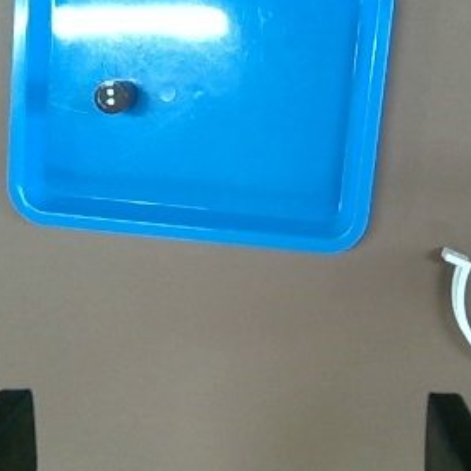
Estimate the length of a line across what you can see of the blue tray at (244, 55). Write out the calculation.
Physical size ~ 33.2 cm
Opposite edges: (12, 74), (380, 108)
Apparent size = sqrt((380 - 12)**2 + (108 - 74)**2) = 370 px
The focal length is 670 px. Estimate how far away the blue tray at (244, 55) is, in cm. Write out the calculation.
Distance = focal length * physical size / apparent size = 670 * 33.2 / 370 = 60.1 cm
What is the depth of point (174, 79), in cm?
62.3
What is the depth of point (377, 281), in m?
0.648
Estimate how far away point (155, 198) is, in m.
0.642
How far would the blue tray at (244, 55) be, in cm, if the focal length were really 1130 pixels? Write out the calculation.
Distance = focal length * physical size / apparent size = 1130 * 33.2 / 370 = 101.4 cm
